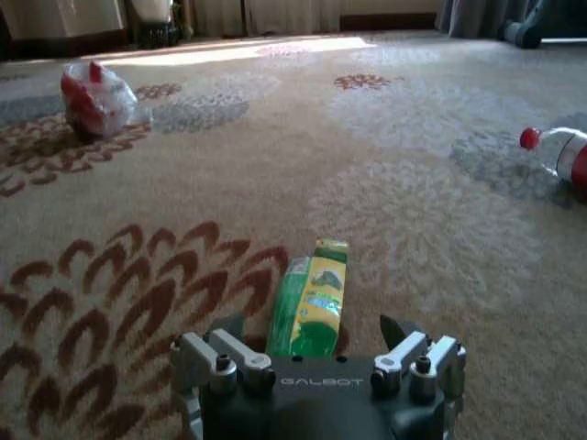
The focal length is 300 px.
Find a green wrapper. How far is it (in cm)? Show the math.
Pixel: (310, 308)
Opposite edges: (277, 293), (343, 303)
Apparent size = sqrt((343 - 277)^2 + (303 - 293)^2) = 67 px
Actual size: about 6.8 cm
Distance from the camera = focal length * actual size / apparent size = 300 * 6.8 / 67 = 30.4 cm
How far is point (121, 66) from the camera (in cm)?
161.4
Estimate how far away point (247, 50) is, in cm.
178.6
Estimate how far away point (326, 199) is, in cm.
49.3
